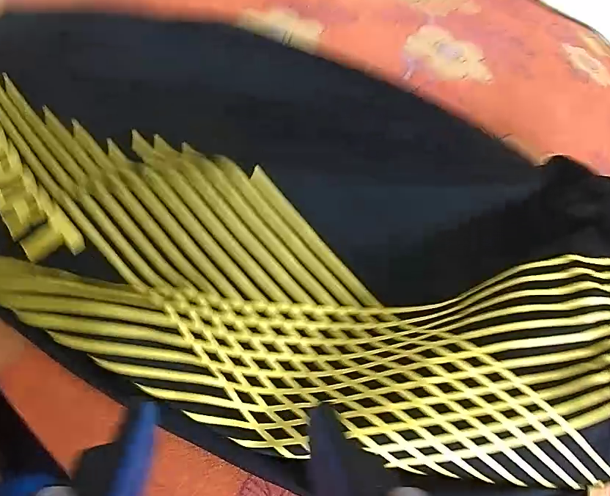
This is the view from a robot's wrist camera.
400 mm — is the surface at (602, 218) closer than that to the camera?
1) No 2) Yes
2)
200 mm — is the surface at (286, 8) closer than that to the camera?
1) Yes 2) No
2)
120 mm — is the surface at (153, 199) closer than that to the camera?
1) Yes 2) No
2)
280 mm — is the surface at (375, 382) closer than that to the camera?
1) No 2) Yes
2)
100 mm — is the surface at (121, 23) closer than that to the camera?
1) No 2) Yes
1)
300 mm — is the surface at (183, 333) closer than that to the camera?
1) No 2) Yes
2)
